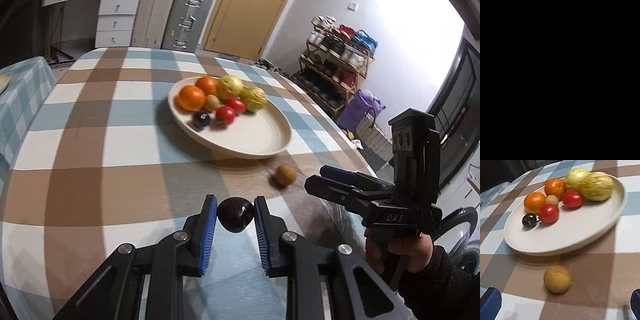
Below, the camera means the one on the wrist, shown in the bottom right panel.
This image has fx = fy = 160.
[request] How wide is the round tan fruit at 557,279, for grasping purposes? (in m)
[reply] About 0.029 metres
